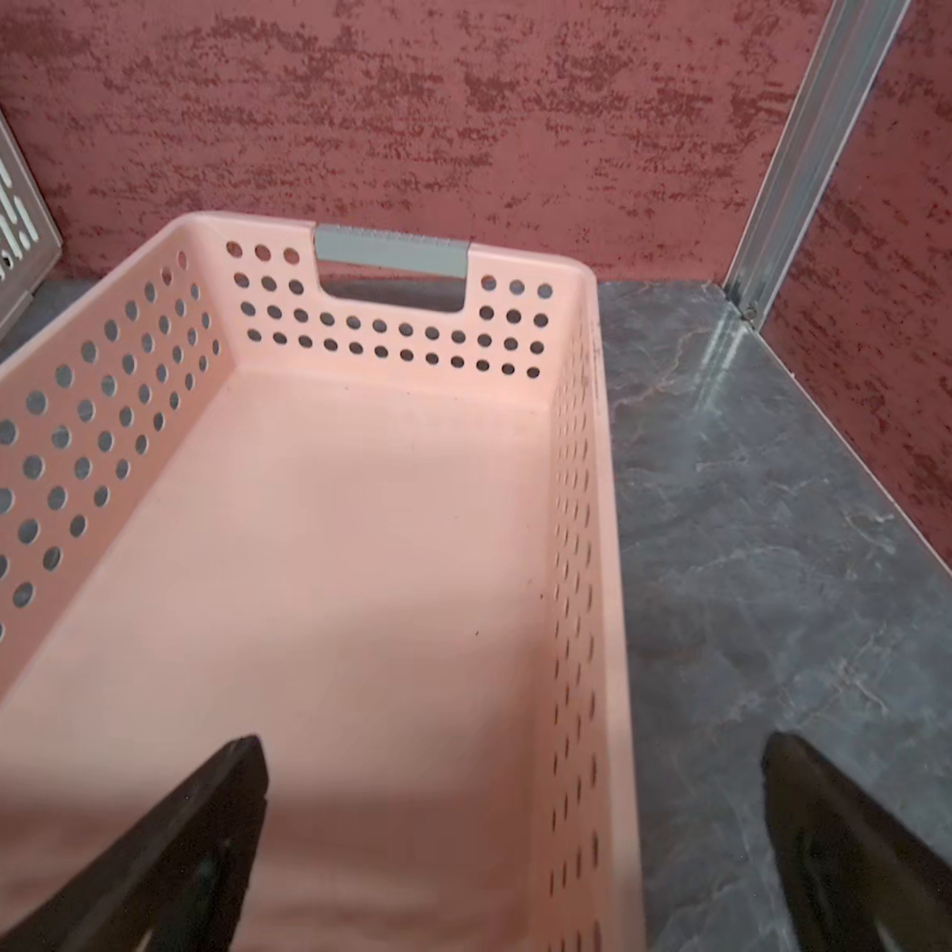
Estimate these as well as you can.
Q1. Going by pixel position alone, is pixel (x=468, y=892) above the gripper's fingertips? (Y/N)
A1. N.

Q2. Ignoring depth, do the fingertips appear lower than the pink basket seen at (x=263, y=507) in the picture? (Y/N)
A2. Y.

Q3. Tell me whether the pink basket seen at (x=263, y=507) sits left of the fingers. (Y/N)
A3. Y.

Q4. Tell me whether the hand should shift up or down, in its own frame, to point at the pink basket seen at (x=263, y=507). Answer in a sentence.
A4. To aim directly at the pink basket seen at (x=263, y=507), the end effector must shift, in its own frame, down.

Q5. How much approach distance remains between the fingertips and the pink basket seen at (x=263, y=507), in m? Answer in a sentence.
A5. Along where the gripper points, the separation between its tips and the pink basket seen at (x=263, y=507) is 0.15 m.

